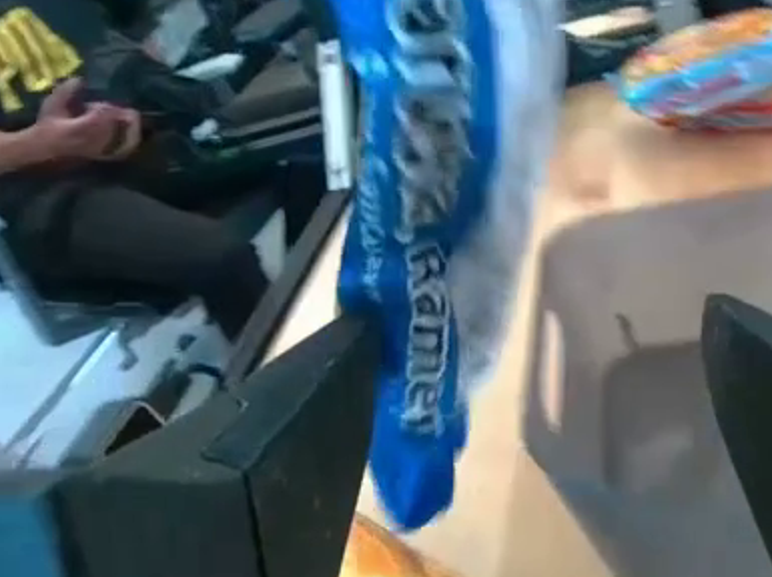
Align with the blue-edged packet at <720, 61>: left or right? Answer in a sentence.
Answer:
With the gripper as reference, the blue-edged packet at <720, 61> sits to the right.
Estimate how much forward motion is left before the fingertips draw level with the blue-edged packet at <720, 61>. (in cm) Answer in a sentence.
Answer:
The remaining forward travel before the fingers are even with the blue-edged packet at <720, 61> is 33.8 cm.
